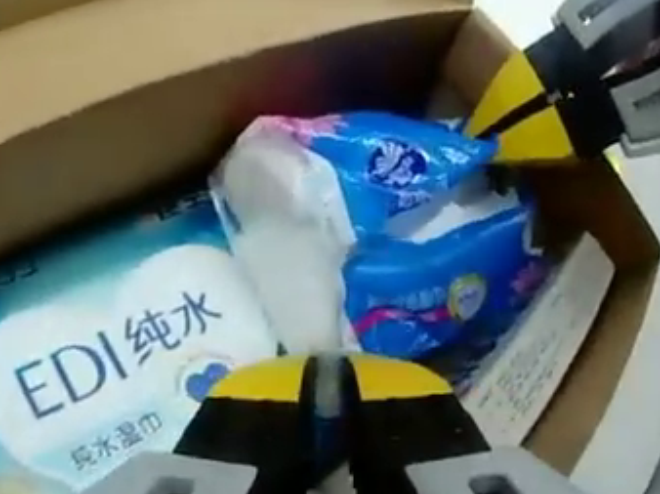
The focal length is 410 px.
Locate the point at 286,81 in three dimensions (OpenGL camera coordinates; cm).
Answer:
(-1.5, 5.4, -12.7)

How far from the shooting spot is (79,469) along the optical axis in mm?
94

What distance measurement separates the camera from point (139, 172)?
0.120m

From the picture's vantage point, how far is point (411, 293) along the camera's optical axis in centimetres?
12.9

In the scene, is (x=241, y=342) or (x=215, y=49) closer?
(x=215, y=49)

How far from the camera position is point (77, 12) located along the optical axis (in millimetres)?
154

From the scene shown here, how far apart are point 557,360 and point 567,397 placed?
0.015 m

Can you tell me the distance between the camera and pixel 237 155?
125 millimetres

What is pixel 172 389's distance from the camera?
118mm

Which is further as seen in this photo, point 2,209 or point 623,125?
point 623,125

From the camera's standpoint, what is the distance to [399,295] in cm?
12.8

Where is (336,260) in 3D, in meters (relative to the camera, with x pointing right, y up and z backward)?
(0.002, -0.004, -0.115)

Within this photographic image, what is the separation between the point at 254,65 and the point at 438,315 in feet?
0.323

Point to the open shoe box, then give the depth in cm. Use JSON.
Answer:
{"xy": [84, 79], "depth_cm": 9.2}

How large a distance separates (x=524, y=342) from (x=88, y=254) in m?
0.153

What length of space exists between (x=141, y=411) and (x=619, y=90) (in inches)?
7.65

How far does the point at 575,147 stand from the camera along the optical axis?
0.430 feet
